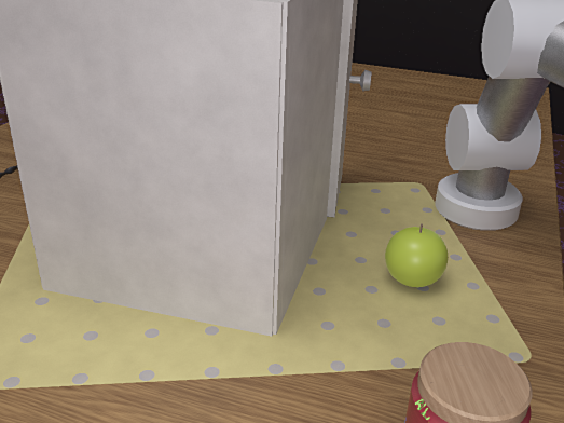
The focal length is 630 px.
From the camera, the surface at (438, 160) is more distant than the surface at (471, 162) by 0.23 m.
The surface at (195, 271) is more remote from the camera than the jar seen at (464, 419) by 0.21 m.
The surface at (389, 254) has a depth from the camera of 0.69 m.
The camera sees the surface at (449, 414) at a depth of 0.41 m.
The jar seen at (464, 419) lies at a distance from the surface at (471, 162) of about 0.45 m.
Looking through the camera, the surface at (420, 213) is about 0.86 m away.
